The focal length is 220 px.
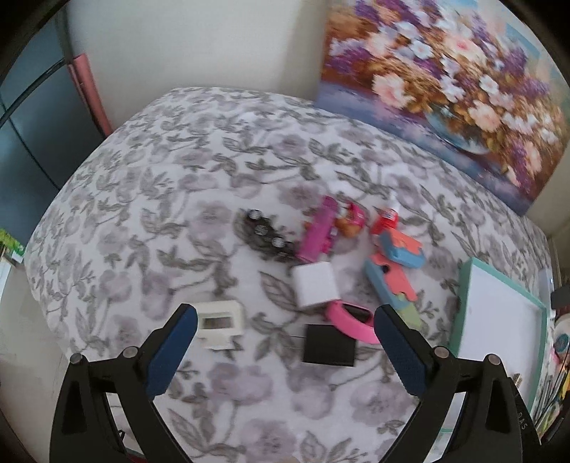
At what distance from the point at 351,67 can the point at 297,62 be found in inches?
6.23

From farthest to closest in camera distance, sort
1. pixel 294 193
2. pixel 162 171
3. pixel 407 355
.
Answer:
pixel 162 171 > pixel 294 193 > pixel 407 355

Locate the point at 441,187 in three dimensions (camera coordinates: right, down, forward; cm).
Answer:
(28.5, -10.4, 31.2)

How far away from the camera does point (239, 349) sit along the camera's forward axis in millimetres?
205

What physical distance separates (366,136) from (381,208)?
176mm

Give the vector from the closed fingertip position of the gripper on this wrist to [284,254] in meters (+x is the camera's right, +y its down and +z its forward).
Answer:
(0.001, -0.024, 0.099)

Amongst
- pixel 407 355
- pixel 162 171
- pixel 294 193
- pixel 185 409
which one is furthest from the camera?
pixel 162 171

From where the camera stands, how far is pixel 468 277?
0.208 metres

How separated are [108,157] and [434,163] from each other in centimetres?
71.7

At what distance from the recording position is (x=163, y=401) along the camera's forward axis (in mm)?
169

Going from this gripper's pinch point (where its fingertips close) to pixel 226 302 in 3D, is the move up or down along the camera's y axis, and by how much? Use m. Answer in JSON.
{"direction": "down", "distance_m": 0.020}

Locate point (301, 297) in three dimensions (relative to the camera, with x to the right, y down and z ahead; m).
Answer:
(0.017, 0.051, 0.207)

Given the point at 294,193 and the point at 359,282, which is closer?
the point at 359,282

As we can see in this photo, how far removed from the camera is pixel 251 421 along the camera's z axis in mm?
167

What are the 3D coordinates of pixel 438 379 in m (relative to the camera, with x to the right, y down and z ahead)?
(0.053, 0.046, 0.050)

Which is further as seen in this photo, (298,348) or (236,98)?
(236,98)

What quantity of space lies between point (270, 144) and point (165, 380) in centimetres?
36.2

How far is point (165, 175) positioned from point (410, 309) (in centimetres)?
40.8

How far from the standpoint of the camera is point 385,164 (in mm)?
329

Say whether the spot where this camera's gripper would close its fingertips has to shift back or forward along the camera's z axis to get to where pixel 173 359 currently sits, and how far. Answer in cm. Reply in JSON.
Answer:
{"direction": "back", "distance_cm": 5.3}

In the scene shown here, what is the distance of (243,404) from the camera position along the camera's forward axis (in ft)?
0.578

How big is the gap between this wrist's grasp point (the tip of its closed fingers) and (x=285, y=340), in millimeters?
102

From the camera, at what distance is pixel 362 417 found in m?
0.167

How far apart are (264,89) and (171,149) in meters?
0.315

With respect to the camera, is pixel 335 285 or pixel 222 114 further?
pixel 222 114

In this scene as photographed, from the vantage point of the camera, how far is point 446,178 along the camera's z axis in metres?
0.324

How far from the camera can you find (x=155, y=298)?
22.5 centimetres
